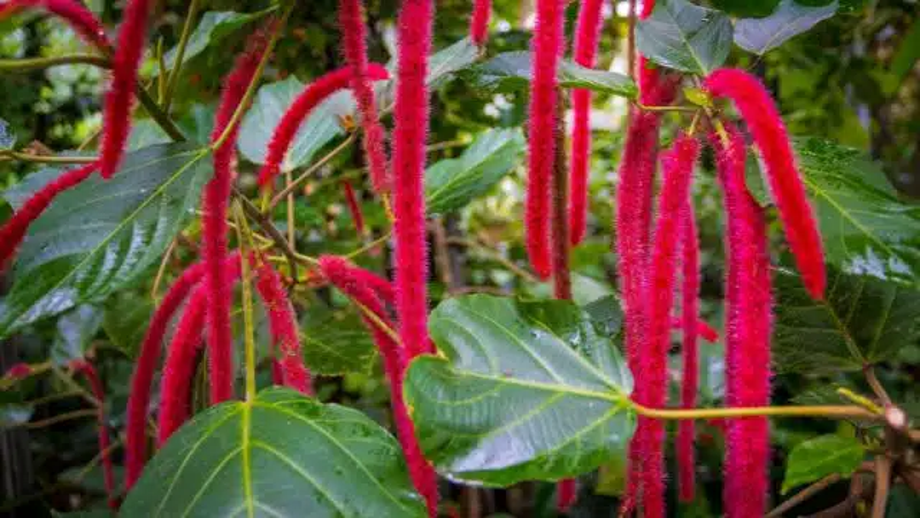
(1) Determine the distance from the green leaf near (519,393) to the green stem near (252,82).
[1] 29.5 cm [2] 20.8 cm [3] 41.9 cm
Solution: 1
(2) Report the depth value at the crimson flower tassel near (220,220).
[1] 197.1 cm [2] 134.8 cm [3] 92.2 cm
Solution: 3
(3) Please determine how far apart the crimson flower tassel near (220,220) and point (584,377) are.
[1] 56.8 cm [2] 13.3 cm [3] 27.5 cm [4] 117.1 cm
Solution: 3
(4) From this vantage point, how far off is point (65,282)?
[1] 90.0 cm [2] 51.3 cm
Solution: 1
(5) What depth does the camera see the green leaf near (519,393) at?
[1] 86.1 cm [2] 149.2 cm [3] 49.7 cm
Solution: 1
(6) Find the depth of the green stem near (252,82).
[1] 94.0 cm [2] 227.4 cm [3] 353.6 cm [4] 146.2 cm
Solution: 1
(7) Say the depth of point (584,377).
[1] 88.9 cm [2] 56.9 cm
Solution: 1
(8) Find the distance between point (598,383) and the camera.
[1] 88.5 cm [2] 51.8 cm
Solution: 1
